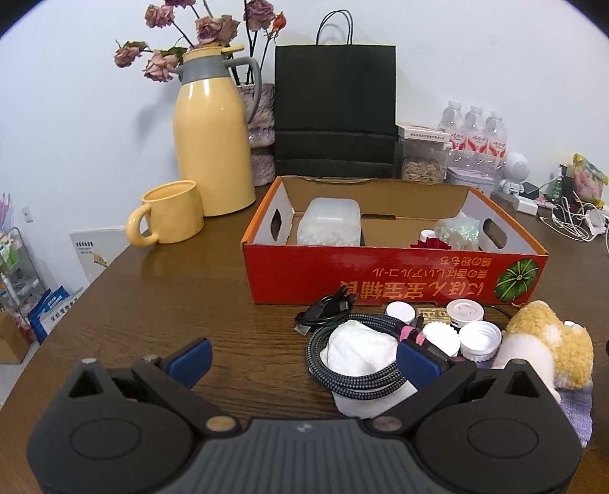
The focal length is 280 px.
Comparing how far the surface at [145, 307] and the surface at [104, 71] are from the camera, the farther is the surface at [104, 71].
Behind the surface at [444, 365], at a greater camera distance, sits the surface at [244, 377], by 12.0 cm.
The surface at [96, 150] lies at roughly 70.5 cm from the camera.
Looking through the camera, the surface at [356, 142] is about 53.9 cm away.
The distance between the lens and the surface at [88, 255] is 95.8 cm.
